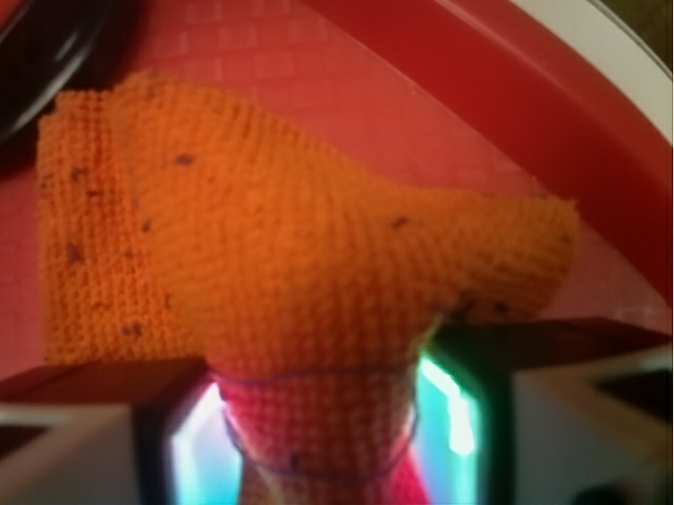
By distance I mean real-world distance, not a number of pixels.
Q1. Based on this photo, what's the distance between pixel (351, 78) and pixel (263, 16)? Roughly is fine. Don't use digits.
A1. One inch.

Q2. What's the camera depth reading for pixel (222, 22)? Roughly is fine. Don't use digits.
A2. Four inches.

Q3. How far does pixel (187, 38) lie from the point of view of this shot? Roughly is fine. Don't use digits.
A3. Four inches.

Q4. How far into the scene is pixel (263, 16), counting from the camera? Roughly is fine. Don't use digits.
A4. Four inches.

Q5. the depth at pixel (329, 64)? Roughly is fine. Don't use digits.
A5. Three inches.

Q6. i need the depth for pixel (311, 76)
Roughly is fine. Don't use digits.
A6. Three inches.

